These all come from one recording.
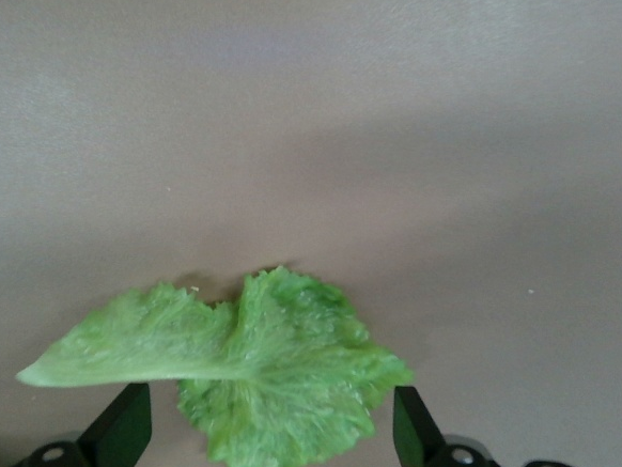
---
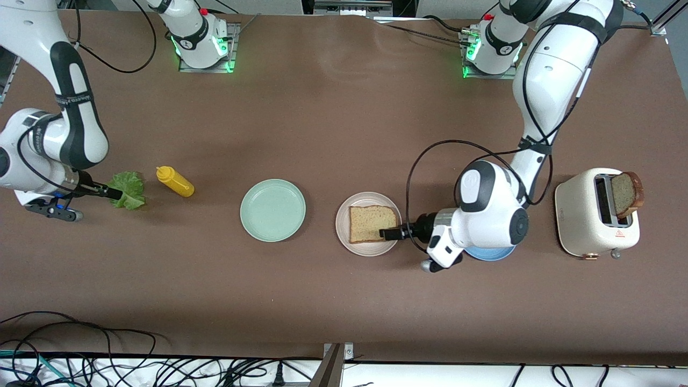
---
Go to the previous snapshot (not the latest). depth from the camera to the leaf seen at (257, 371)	19.4 cm
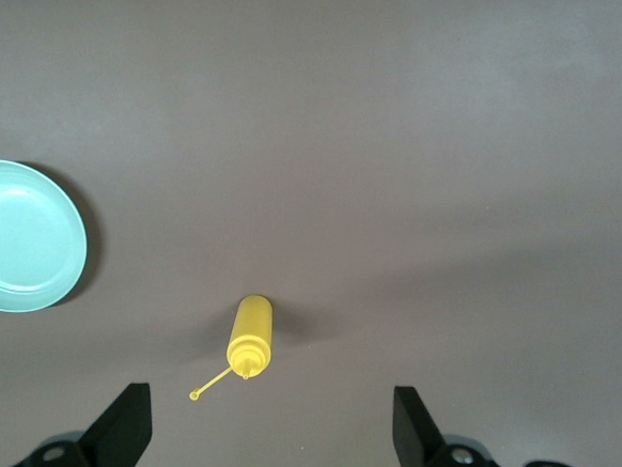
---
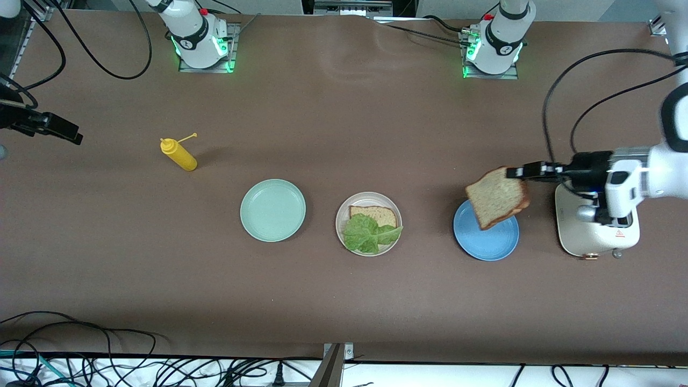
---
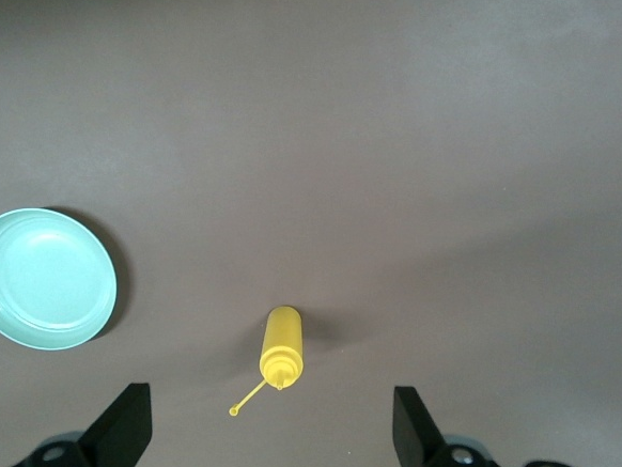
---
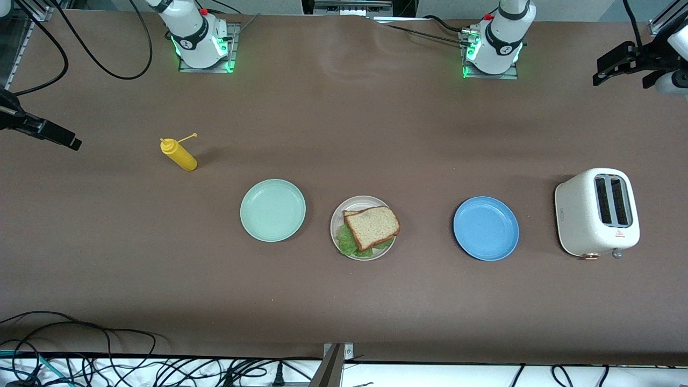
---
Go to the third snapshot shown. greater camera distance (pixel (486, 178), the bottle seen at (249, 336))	pixel (486, 178)
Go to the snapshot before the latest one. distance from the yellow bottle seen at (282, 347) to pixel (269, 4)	41.2 cm
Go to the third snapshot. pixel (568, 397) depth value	63.7 cm
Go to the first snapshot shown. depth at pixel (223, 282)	20.4 cm
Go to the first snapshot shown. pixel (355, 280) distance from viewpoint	21.4 cm
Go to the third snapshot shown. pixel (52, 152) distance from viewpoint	52.1 cm
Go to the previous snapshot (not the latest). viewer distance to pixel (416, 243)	56.8 cm
